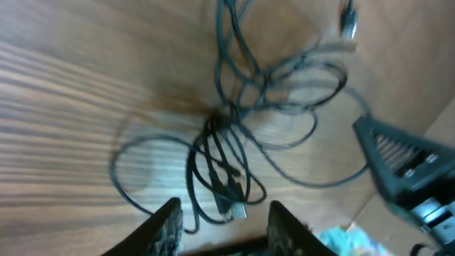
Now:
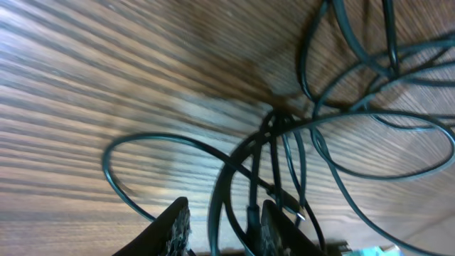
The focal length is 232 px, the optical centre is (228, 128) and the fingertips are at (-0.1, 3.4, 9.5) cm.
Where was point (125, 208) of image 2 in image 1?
[124, 209]
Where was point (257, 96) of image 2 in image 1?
[198, 110]
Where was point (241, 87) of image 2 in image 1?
[188, 105]
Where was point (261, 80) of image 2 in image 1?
[199, 100]
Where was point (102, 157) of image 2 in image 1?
[109, 168]
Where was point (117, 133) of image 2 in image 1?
[117, 148]
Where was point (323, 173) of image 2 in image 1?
[262, 159]
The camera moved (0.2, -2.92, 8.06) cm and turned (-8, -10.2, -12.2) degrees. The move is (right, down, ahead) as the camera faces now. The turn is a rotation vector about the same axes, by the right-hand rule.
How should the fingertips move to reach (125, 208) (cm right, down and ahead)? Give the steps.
Same point in image 1: (124, 209)
Lens distortion: small
With the camera's turn undone = (124, 209) rotated by (8, 10.2, 12.2) degrees = (163, 153)
Shift in y = 153 - 208 = -55 px
Pixels from centre = 153 - 128 = 25 px
Depth = (focal length * move down - pixels from centre * move ahead) / shift = (232 * (-2.92) - 25 * 8.06) / (-55) = (-677.44 - 201.5) / (-55) = -878.94 / (-55) = 16.0 cm
Right of the camera = (x - centre x) * depth / focal length = (125 - 228) * 16.0 / 232 = -7.1 cm
Down from the camera = (y - centre y) * depth / focal length = (208 - 128) * 16.0 / 232 = 5.5 cm
From the fingertips = (right, down, depth) - fingertips = (-7.1, 5.5, 16.0) - (-0.1, 3.4, 9.5) = (-7.0, 2.1, 6.5) cm
Between the fingers? no
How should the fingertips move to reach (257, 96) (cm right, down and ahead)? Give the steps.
Same point in image 1: (198, 110)
Lens distortion: small
With the camera's turn undone = (198, 110) rotated by (8, 10.2, 12.2) degrees = (247, 76)
Shift in y = 76 - 96 = -20 px
Pixels from centre = 76 - 128 = -52 px
Depth = (focal length * move down - pixels from centre * move ahead) / shift = (232 * (-2.92) - (-52) * 8.06) / (-20) = (-677.44 - (-419.12)) / (-20) = -258.32 / (-20) = 12.9 cm
Right of the camera = (x - centre x) * depth / focal length = (257 - 228) * 12.9 / 232 = 1.6 cm
Down from the camera = (y - centre y) * depth / focal length = (96 - 128) * 12.9 / 232 = -1.8 cm
From the fingertips = (right, down, depth) - fingertips = (1.6, -1.8, 12.9) - (-0.1, 3.4, 9.5) = (1.7, -5.2, 3.4) cm
Between the fingers? no
